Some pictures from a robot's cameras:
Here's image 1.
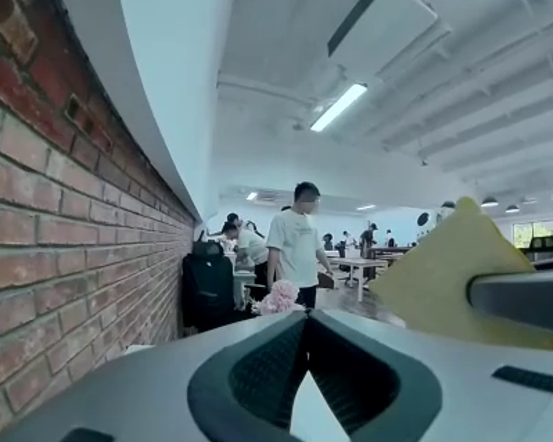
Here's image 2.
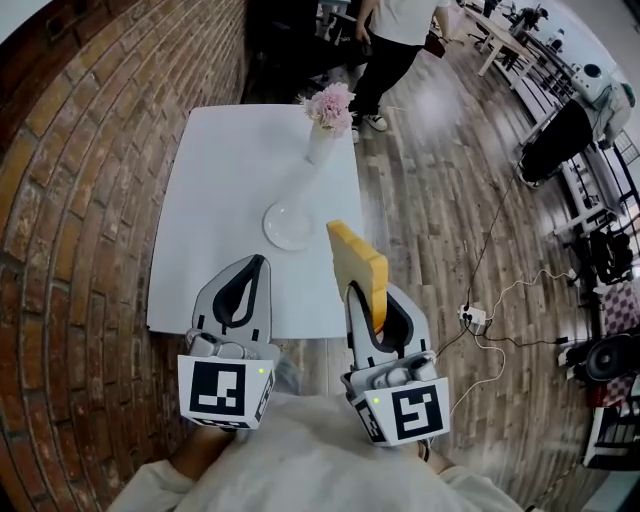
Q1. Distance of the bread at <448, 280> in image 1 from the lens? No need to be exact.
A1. 0.1 m

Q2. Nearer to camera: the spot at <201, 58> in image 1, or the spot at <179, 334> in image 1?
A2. the spot at <201, 58> in image 1

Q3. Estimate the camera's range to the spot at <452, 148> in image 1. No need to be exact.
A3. 3.6 m

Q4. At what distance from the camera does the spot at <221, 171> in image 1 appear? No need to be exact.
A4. 3.5 m

